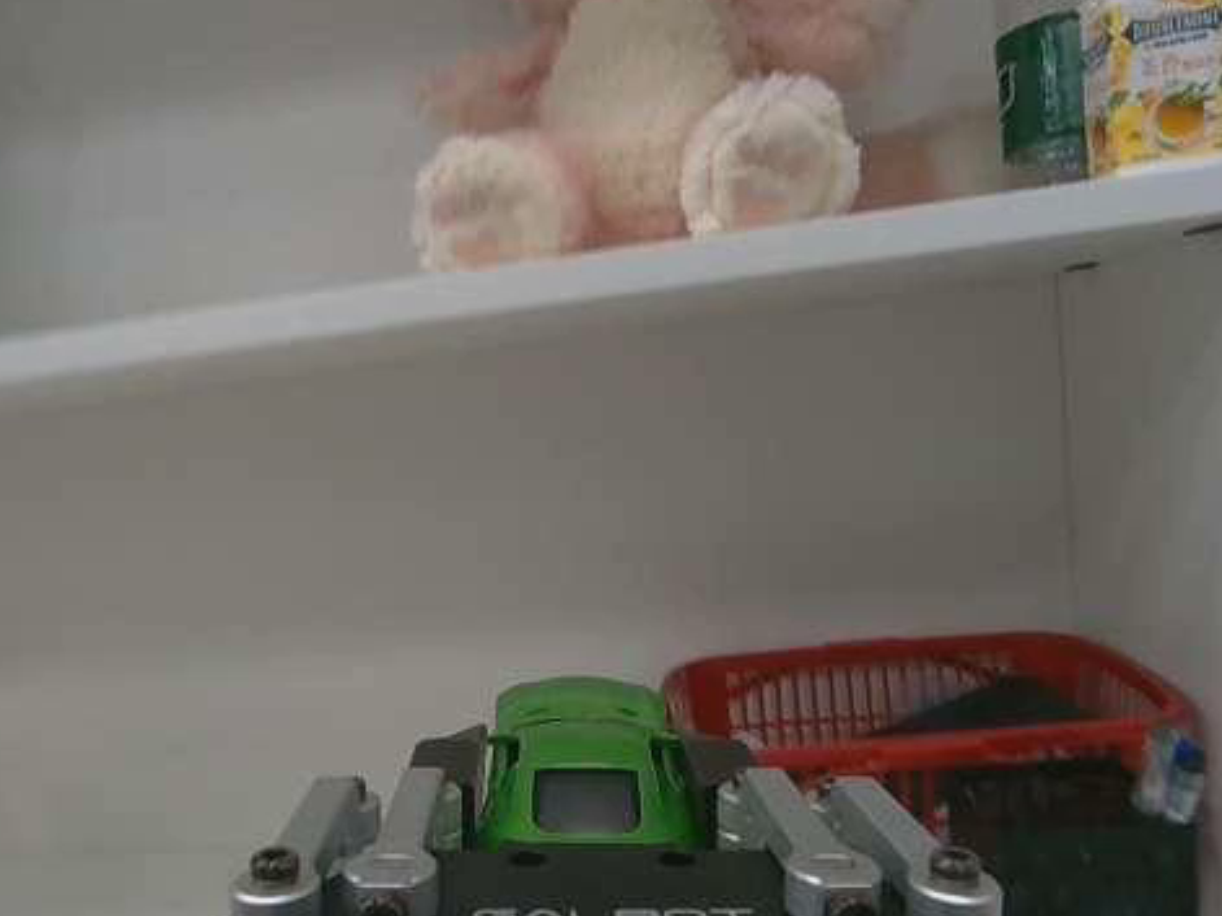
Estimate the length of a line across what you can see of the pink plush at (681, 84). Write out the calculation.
True size ≈ 21.6 cm
Opposite edges: (429, 84), (860, 84)
Size in pixels = 860 - 429 = 431 px
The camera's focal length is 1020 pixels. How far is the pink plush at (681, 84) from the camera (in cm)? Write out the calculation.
Distance = focal length × true size / size in pixels = 1020 × 21.6 / 431 = 51.1 cm
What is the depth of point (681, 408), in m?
0.634
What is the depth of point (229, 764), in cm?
71.8
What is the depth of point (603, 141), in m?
0.480
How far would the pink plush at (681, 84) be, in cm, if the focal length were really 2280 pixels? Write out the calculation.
Distance = focal length × true size / size in pixels = 2280 × 21.6 / 431 = 114.3 cm
